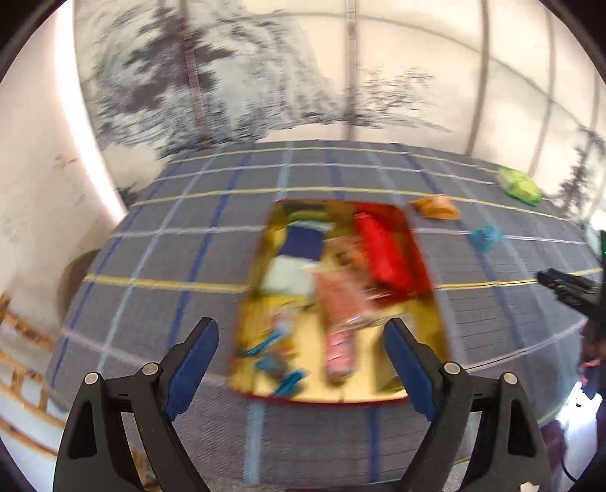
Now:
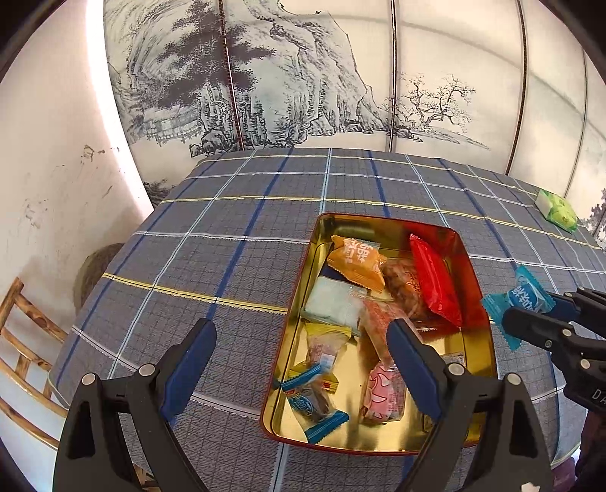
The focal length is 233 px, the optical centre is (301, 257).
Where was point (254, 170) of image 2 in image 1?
[218, 167]
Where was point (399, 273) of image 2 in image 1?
[350, 247]
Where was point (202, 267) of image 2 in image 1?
[174, 259]
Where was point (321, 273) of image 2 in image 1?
[278, 254]
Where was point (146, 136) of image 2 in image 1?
[115, 142]
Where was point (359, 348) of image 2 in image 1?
[317, 317]
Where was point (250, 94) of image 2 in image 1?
[213, 94]
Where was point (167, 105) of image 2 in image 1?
[134, 110]
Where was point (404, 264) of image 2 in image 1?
[356, 240]
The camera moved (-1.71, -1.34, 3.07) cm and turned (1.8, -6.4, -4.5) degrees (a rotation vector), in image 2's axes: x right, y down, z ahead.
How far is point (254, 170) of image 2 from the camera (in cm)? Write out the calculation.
In image 1: (218, 167)
Lens distortion: too large to triangulate
Depth by eye: about 50.3 cm
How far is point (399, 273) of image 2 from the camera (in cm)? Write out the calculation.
In image 1: (350, 247)
Lens distortion: too large to triangulate
Depth by eye: about 23.3 cm
